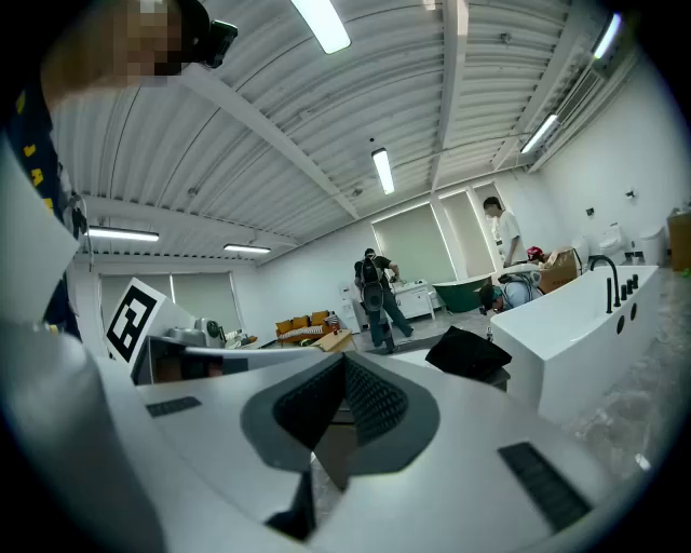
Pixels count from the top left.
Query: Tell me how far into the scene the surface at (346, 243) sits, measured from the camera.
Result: Around 432 centimetres.
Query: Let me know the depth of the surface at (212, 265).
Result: Around 386 centimetres.
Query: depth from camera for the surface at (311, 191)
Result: Around 270 centimetres.
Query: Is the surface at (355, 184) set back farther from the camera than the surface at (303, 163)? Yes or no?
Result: Yes.
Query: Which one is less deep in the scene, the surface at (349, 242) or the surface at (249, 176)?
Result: The surface at (249, 176).
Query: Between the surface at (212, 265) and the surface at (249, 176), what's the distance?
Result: Around 337 centimetres.
